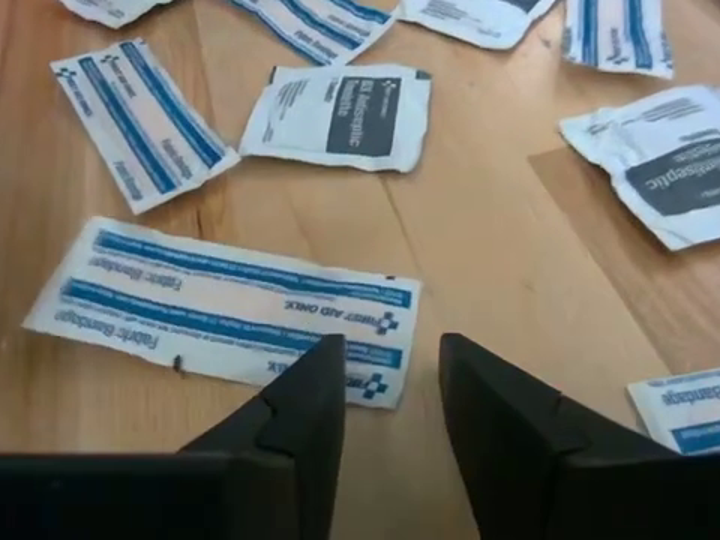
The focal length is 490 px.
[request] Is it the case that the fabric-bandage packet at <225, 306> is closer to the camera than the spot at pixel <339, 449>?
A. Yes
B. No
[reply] B
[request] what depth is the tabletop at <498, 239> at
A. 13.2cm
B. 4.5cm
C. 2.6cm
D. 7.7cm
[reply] A
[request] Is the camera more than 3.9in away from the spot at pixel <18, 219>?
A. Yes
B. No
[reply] A
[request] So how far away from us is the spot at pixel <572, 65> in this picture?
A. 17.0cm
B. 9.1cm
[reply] A
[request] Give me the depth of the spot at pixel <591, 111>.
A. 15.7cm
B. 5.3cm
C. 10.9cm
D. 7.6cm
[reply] A
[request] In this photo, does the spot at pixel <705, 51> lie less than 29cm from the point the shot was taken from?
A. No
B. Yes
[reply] B
